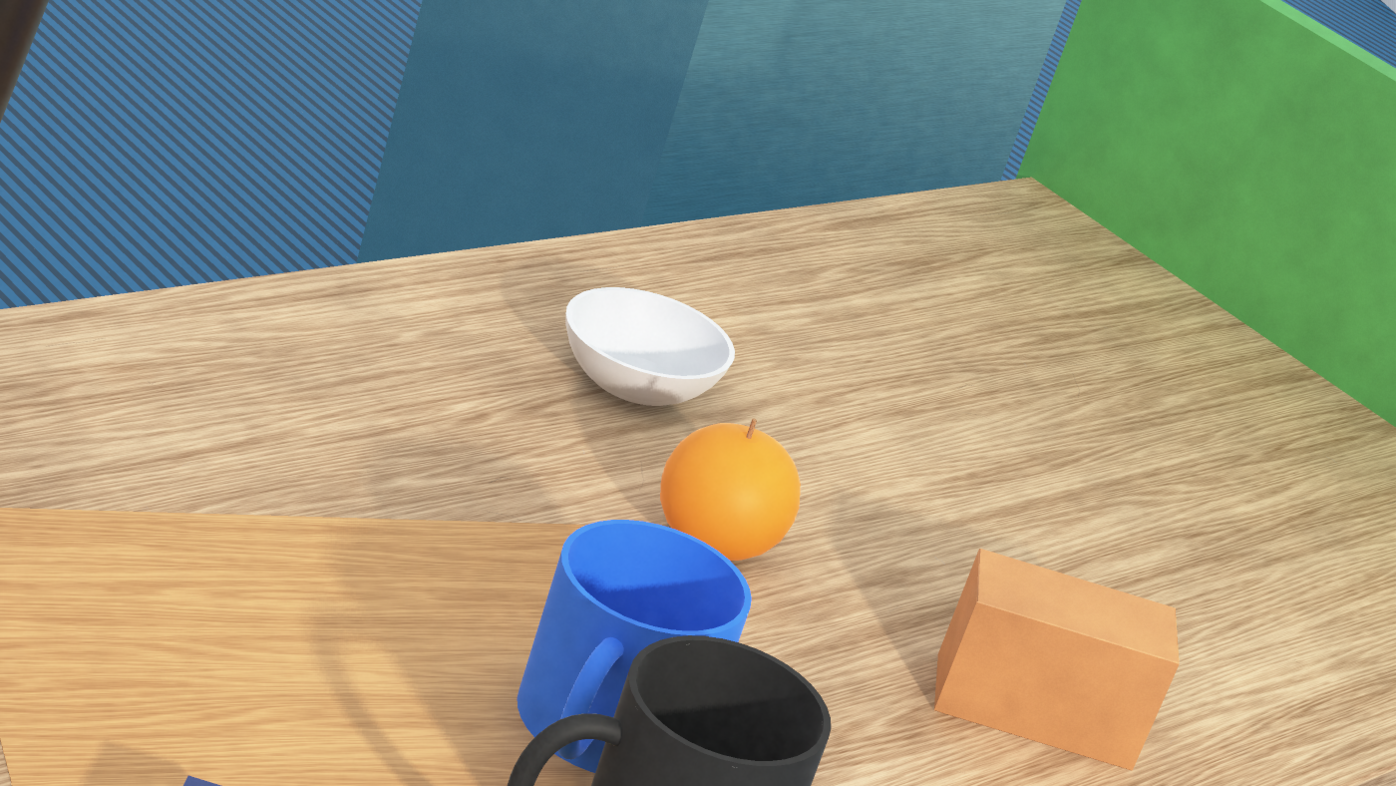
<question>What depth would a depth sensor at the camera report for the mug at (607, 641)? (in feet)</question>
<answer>about 4 feet</answer>
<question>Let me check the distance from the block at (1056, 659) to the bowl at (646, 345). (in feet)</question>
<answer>about 1 foot</answer>
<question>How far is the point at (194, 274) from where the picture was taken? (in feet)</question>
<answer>about 11 feet</answer>
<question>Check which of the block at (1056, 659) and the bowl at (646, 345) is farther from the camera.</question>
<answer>the bowl</answer>
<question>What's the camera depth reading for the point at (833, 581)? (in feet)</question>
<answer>about 5 feet</answer>
